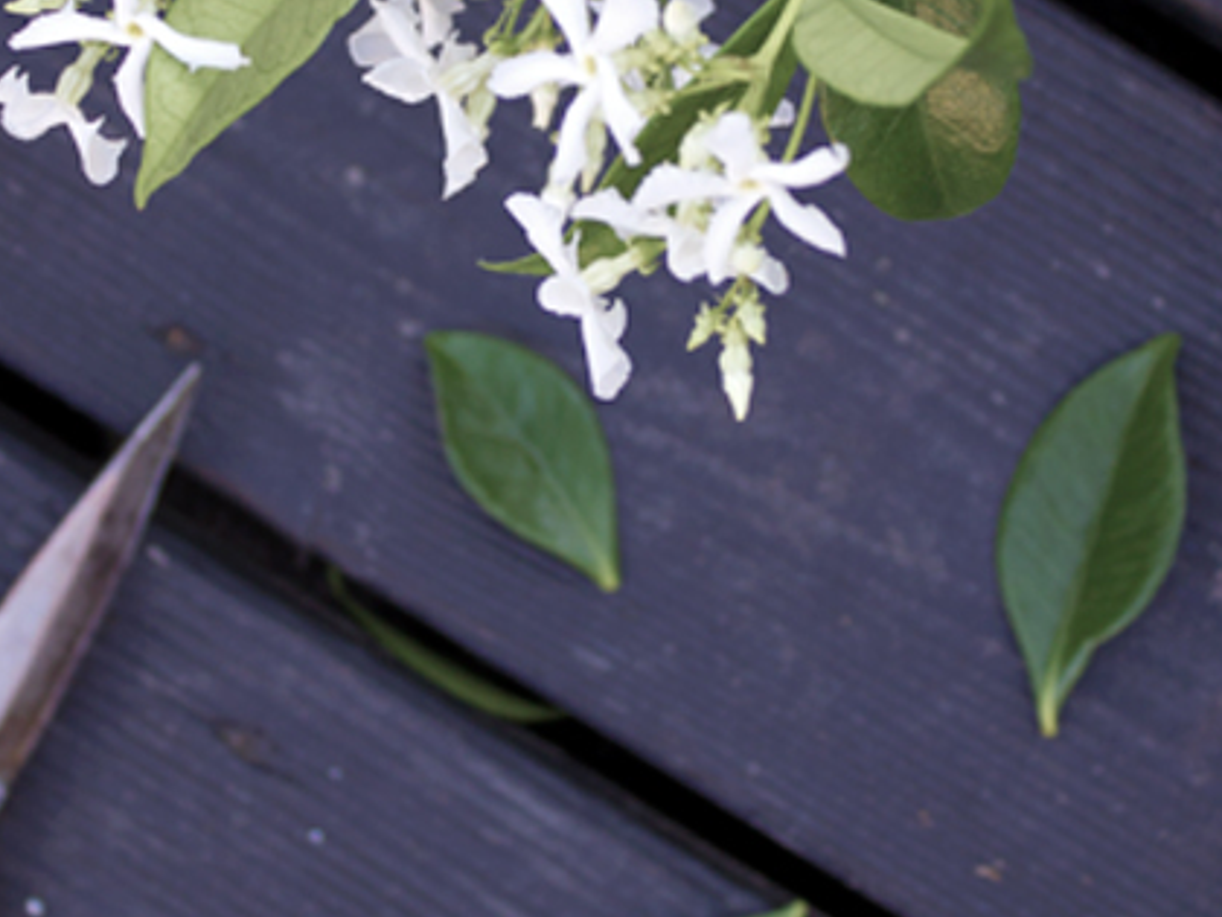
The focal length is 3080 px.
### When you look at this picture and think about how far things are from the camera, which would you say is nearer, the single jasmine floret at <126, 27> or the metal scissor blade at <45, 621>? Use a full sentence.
Of the two, the single jasmine floret at <126, 27> and the metal scissor blade at <45, 621>, the one nearest the camera is the single jasmine floret.

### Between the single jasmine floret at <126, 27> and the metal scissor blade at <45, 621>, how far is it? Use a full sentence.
A string stretched from the metal scissor blade at <45, 621> to the single jasmine floret at <126, 27> would measure 22.6 cm.

